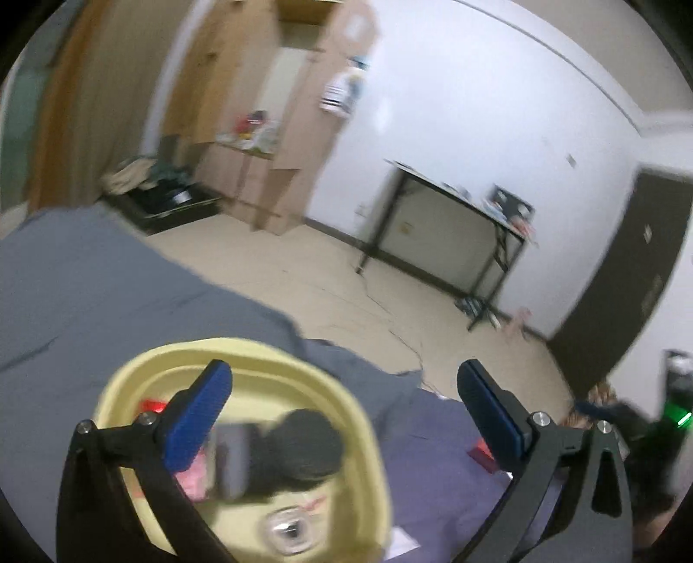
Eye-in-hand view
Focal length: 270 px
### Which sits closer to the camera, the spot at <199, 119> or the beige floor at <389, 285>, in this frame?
The spot at <199, 119>

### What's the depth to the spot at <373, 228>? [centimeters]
About 219.8 cm

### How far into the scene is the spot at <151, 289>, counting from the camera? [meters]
About 0.289 m

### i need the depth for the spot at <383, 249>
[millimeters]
About 2294 mm

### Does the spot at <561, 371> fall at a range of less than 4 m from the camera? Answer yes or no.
Yes

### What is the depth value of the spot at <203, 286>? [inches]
About 13.3 in

